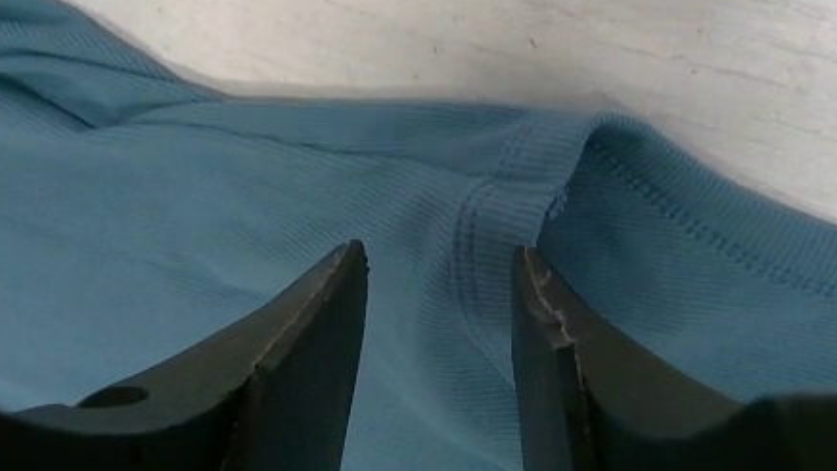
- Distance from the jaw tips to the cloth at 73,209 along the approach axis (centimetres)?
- 6.0 cm
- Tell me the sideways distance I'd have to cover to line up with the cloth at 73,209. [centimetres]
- 11.9 cm to the left
